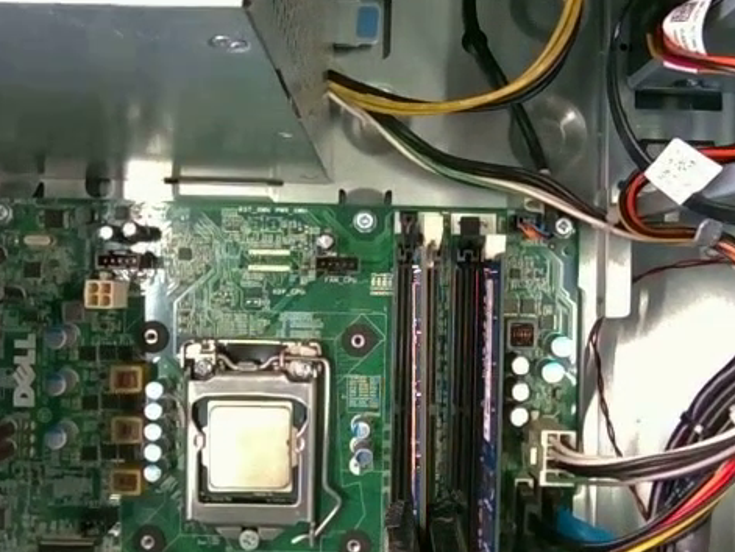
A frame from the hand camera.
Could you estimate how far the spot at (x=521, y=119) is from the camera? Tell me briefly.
It's about 23 centimetres away.

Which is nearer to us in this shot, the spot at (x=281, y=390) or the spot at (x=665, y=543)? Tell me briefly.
Going with the spot at (x=665, y=543).

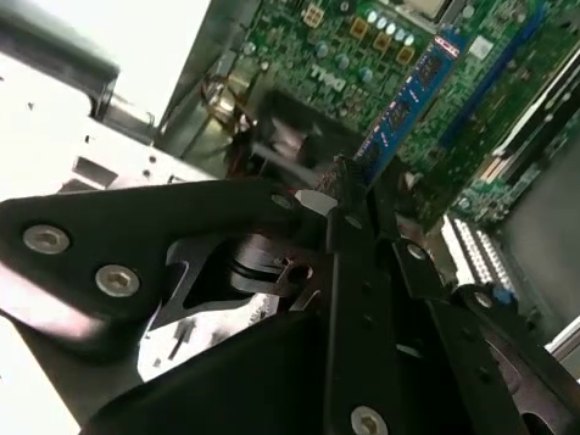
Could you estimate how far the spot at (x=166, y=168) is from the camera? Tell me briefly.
It's about 21 centimetres away.

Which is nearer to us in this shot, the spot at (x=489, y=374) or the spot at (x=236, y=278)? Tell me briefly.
Going with the spot at (x=489, y=374).

